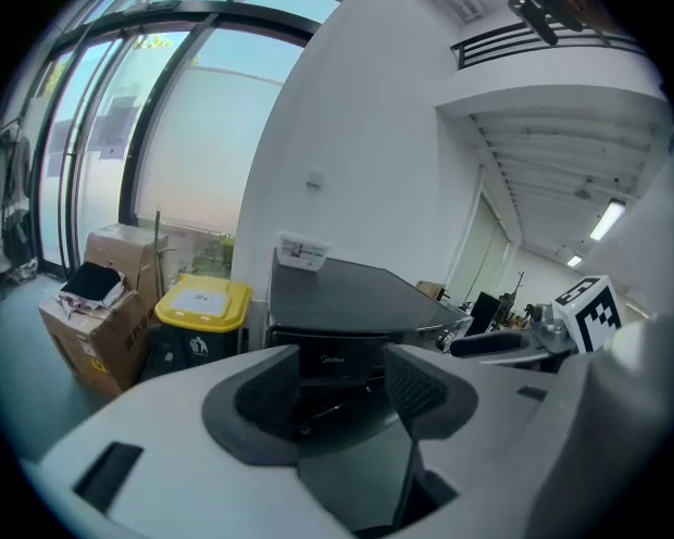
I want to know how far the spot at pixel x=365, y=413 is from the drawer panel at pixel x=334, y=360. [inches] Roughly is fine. Somewhere around 7 in.
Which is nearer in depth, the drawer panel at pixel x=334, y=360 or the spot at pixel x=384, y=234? That's the drawer panel at pixel x=334, y=360.
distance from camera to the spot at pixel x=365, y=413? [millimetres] 296 mm.
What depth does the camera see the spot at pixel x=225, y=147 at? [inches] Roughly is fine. The spot at pixel x=225, y=147 sits about 32 in away.
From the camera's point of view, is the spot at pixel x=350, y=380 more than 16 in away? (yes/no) No
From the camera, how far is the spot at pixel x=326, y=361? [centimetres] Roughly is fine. Depth: 25 cm.
